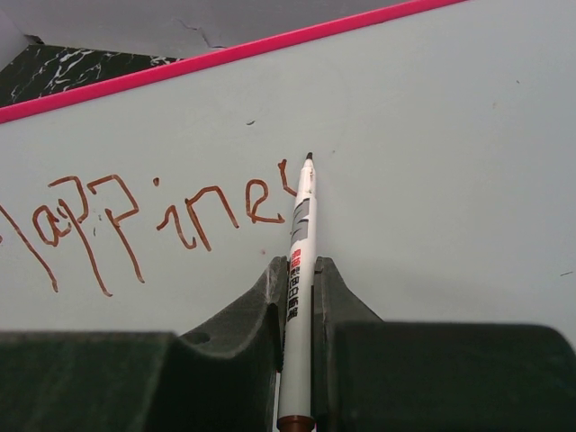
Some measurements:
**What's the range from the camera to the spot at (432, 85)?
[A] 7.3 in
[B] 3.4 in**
[A]

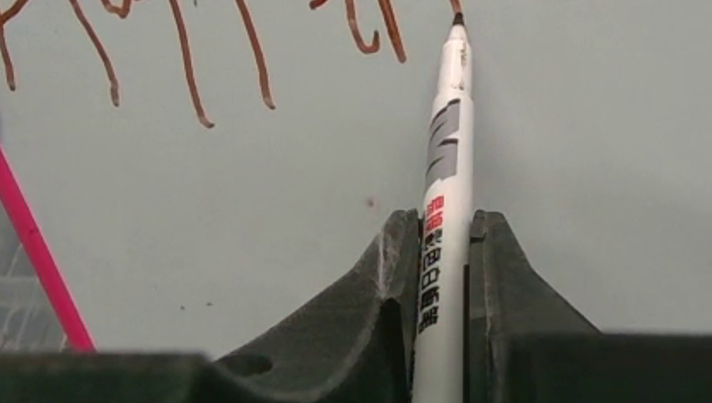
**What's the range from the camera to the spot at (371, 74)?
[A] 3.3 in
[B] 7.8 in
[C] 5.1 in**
[B]

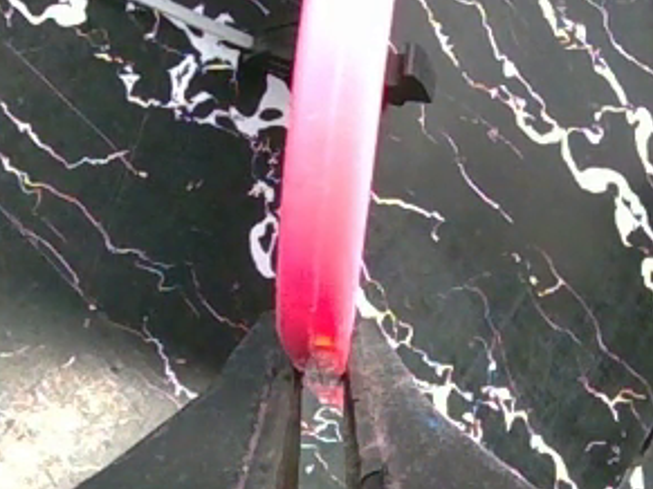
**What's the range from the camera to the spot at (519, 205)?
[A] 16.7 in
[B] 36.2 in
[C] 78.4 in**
[A]

